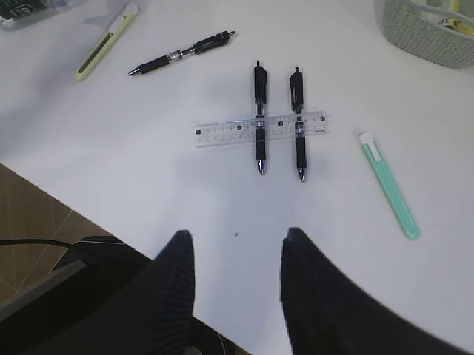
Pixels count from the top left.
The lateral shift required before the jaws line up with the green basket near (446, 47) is 9.6 inches to the right.
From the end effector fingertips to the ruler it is 12.8 inches.
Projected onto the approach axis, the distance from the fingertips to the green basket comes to 12.6 inches.
